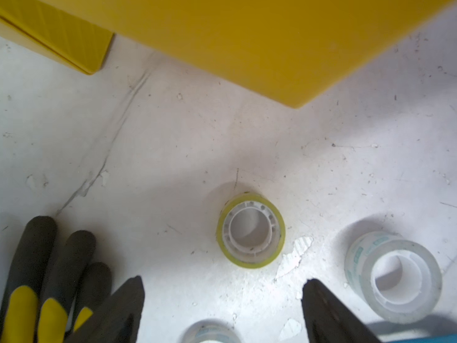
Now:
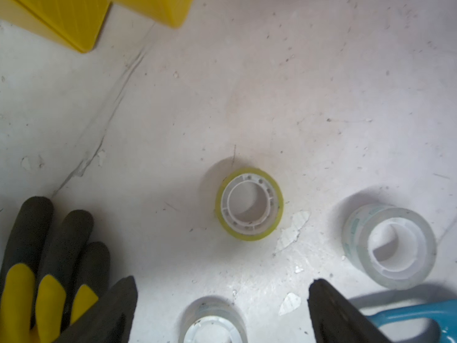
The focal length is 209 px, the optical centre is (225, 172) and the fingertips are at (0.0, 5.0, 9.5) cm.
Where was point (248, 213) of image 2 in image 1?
[249, 237]
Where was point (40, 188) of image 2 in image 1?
[44, 206]
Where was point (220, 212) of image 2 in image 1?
[221, 237]
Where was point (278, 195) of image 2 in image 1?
[280, 223]
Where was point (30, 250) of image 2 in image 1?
[33, 272]
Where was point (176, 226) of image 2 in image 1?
[177, 249]
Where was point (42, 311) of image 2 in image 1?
[44, 334]
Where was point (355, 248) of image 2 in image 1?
[358, 277]
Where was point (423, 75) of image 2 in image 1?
[432, 101]
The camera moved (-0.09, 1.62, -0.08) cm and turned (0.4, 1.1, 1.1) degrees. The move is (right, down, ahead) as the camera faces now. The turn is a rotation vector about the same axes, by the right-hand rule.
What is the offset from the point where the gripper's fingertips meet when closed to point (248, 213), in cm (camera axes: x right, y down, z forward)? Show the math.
Same point in image 1: (249, 237)
Lens distortion: small
Without the rotation = (249, 237) rotated by (-0.4, -1.1, -1.1) degrees = (246, 238)
Disparity in y = 238 - 213 = 25 px
Pixels from centre = 238 - 172 = 66 px
Depth = (focal length × move down - pixels from centre × move ahead) / disparity = (209 × 1.62 - 66 × (-0.08)) / 25 = (338.58 - (-5.28)) / 25 = 343.86 / 25 = 13.8 cm
Right of the camera ≈ 1.5 cm
Down from the camera ≈ 2.5 cm
Offset = (right, down, depth) - fingertips = (1.5, 2.5, 13.8) - (0.0, 5.0, 9.5) = (1.5, -2.5, 4.3) cm
If I closed now, would that point be between the fingertips? no
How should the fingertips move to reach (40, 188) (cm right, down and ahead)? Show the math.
Same point in image 1: (44, 206)
Lens distortion: small
Without the rotation = (44, 206) rotated by (-0.4, -1.1, -1.1) degrees = (37, 212)
Disparity in y = 212 - 188 = 24 px
Pixels from centre = 212 - 172 = 40 px
Depth = (focal length × move down - pixels from centre × move ahead) / disparity = (209 × 1.62 - 40 × (-0.08)) / 24 = (338.58 - (-3.2)) / 24 = 341.78 / 24 = 14.2 cm
Right of the camera = (x - centre x) × depth / focal length = (40 - 225) × 14.2 / 209 = -12.6 cm
Down from the camera = (y - centre y) × depth / focal length = (188 - 172) × 14.2 / 209 = 1.1 cm
Offset = (right, down, depth) - fingertips = (-12.6, 1.1, 14.2) - (0.0, 5.0, 9.5) = (-12.6, -3.9, 4.7) cm
If I closed now, would that point be between the fingertips? no
